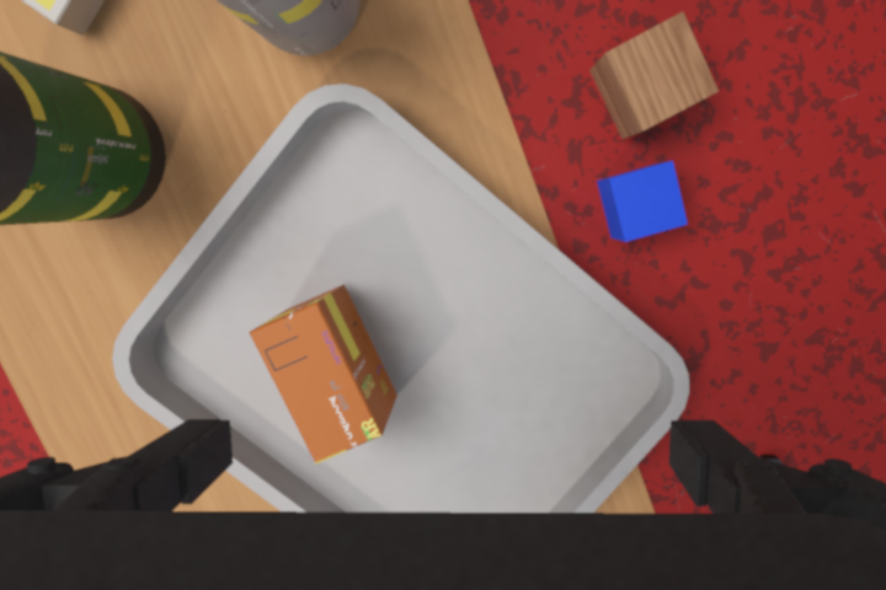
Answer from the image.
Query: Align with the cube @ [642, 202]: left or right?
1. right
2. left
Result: 1
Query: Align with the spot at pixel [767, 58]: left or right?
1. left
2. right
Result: 2
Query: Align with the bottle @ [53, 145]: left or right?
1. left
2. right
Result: 1
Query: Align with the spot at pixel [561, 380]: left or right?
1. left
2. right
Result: 2
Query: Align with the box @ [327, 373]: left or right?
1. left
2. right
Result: 1
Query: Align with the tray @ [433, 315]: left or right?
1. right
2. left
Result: 2
